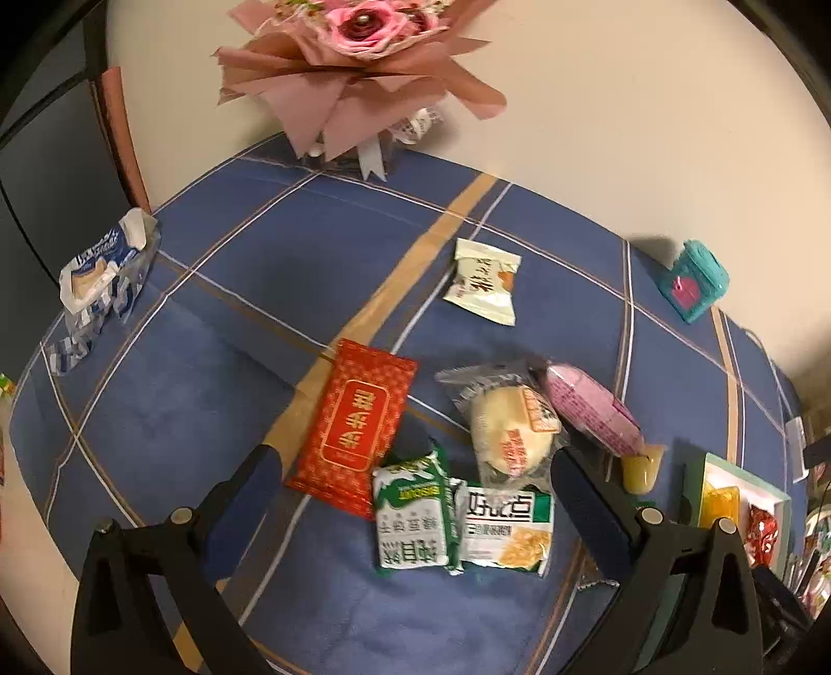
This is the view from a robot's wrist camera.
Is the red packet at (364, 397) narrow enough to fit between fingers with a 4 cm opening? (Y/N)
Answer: N
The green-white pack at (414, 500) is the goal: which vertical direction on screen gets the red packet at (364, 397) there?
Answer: down
